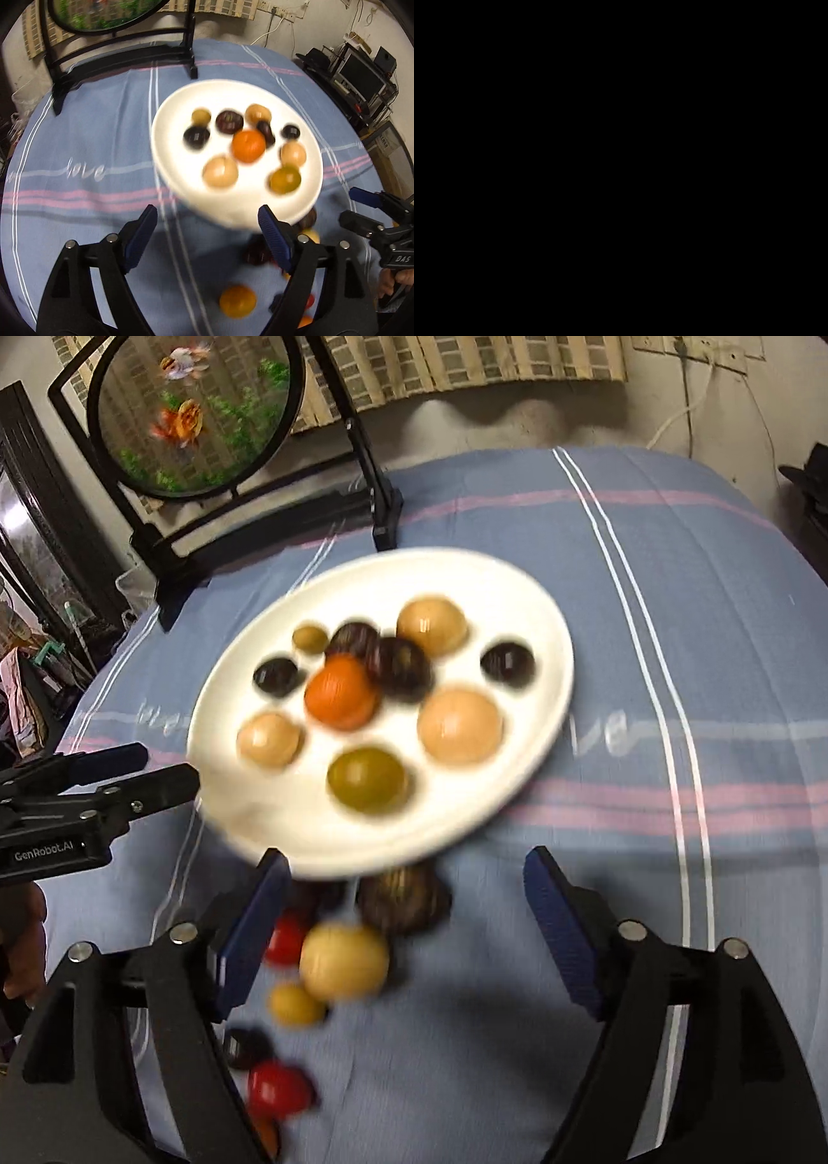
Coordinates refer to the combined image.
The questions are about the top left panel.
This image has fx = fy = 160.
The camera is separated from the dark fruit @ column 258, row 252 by 14.4 cm.
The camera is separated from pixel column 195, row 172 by 19.4 cm.
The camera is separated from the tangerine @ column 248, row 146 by 18.8 cm.
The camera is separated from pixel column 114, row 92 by 26.2 cm.
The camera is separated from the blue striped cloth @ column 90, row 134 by 20.6 cm.
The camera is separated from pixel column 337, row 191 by 21.0 cm.
